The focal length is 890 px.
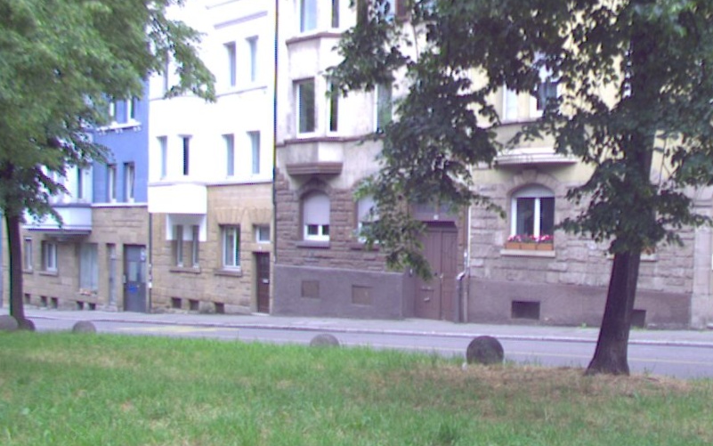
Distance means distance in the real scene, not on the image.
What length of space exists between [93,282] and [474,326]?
23.8 metres

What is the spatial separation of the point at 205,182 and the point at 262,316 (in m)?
5.72

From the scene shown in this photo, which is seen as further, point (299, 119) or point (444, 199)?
point (299, 119)

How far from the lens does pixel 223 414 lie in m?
7.97

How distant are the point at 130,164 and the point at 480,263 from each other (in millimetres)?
20079

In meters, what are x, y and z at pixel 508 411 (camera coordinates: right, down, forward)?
(1.25, 1.51, 7.15)

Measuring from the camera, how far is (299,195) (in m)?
29.7

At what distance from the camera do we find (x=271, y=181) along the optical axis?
30904mm

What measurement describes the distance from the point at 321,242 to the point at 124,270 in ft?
43.5

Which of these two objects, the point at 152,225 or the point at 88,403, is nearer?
the point at 88,403

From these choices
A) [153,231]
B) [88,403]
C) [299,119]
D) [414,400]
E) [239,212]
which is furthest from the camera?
[153,231]

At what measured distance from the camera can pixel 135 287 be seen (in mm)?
38970

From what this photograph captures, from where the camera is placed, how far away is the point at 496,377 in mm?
9378

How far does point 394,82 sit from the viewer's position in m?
8.31

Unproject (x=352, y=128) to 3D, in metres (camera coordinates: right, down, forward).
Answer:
(-0.04, -2.80, 27.76)

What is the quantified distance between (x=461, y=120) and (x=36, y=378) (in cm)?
639

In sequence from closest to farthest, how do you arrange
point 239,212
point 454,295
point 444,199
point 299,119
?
1. point 444,199
2. point 454,295
3. point 299,119
4. point 239,212

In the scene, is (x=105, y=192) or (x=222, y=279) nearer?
(x=222, y=279)

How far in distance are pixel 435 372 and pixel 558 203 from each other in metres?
12.5

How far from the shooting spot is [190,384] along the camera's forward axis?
10.5 m

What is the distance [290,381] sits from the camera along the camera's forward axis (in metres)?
9.70

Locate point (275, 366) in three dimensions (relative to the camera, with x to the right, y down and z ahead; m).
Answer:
(-0.98, 1.74, 11.16)

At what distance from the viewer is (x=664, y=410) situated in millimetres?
6808
